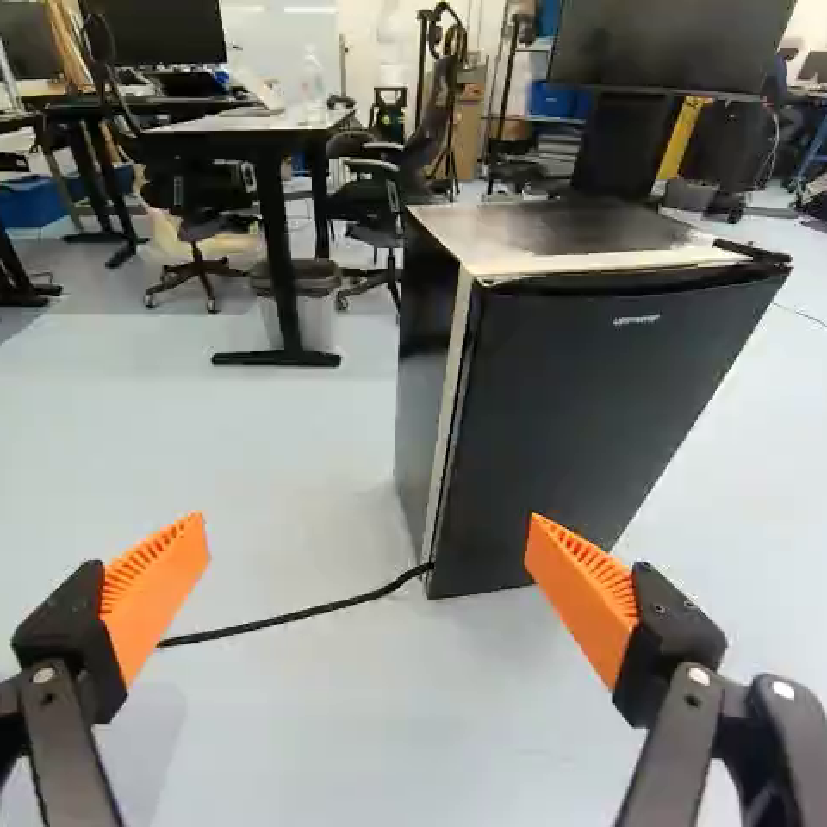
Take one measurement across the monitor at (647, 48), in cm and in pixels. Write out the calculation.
Actual size ≈ 157.8 cm
Endpoints: (553, 48), (776, 48)
Size in pixels = 776 - 553 = 223 px
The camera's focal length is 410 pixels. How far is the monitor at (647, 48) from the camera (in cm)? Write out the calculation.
Depth = focal length * actual size / size in pixels = 410 * 157.8 / 223 = 290.1 cm
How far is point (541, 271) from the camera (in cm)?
54.0
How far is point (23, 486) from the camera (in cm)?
129.5
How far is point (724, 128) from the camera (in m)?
3.433
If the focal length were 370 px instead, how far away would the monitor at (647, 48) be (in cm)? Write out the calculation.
Depth = focal length * actual size / size in pixels = 370 * 157.8 / 223 = 261.8 cm
